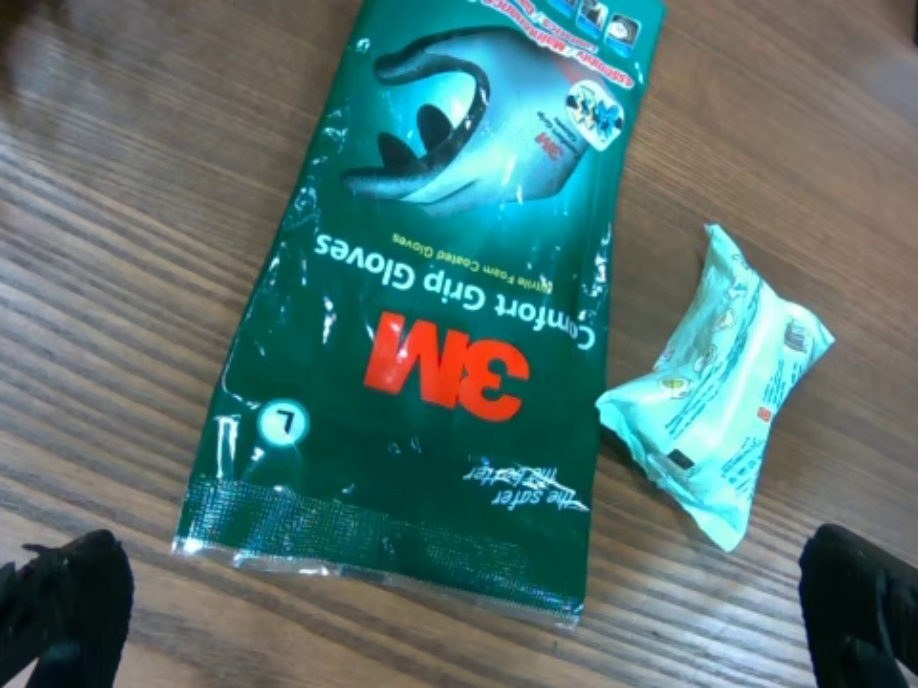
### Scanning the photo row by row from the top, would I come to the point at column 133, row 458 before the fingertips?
yes

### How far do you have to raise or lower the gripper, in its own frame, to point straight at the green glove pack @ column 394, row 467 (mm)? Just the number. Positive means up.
-57

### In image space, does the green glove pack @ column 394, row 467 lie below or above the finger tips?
above

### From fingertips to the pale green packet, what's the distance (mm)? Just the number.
171

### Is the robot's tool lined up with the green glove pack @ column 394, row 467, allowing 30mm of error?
no

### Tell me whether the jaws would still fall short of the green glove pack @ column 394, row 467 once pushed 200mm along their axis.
no

